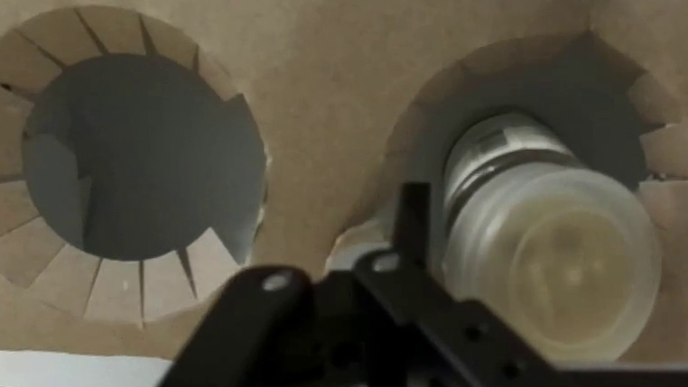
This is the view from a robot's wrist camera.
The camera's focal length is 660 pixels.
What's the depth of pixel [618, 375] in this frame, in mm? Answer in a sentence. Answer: From the lens, pixel [618, 375] is about 92 millimetres away.
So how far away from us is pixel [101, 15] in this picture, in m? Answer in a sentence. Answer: The distance between the lens and pixel [101, 15] is 0.173 metres.
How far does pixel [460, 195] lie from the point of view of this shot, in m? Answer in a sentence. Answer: In this image, the depth of pixel [460, 195] is roughly 0.154 metres.
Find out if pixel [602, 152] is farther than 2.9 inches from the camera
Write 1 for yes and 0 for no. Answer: 1
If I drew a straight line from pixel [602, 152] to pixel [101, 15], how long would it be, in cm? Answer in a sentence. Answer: A straight line from pixel [602, 152] to pixel [101, 15] would be 13.4 centimetres long.
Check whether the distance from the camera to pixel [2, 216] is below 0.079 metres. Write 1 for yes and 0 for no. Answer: 0
